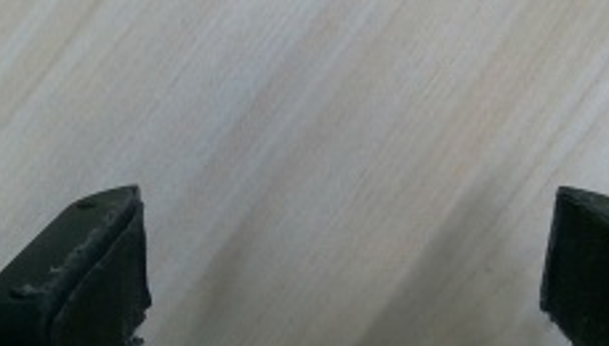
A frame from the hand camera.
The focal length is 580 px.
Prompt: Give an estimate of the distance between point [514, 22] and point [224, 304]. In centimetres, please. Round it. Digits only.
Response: 9

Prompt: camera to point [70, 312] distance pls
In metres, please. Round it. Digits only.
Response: 0.07

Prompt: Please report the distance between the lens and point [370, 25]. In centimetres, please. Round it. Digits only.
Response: 13

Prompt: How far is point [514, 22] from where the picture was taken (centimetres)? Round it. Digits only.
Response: 13

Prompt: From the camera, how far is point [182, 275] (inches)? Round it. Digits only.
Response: 5

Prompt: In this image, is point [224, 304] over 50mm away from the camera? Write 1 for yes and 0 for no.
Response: 1

